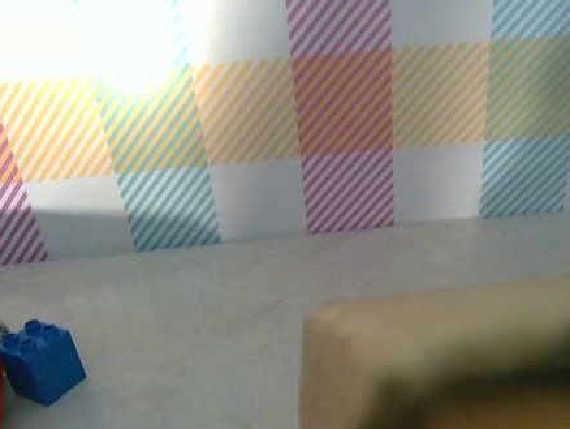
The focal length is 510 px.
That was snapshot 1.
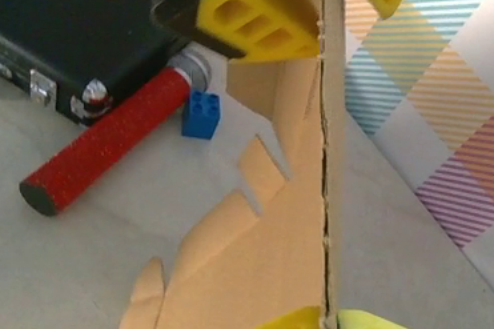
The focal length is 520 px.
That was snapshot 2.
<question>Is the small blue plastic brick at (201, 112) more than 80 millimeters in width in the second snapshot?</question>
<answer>Nope.</answer>
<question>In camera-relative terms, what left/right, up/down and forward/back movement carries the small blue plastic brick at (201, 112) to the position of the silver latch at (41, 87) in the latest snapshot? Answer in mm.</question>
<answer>Left by 131 millimeters, then up by 20 millimeters, then back by 60 millimeters.</answer>
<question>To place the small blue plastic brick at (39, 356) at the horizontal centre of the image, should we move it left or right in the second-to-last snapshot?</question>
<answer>Right.</answer>
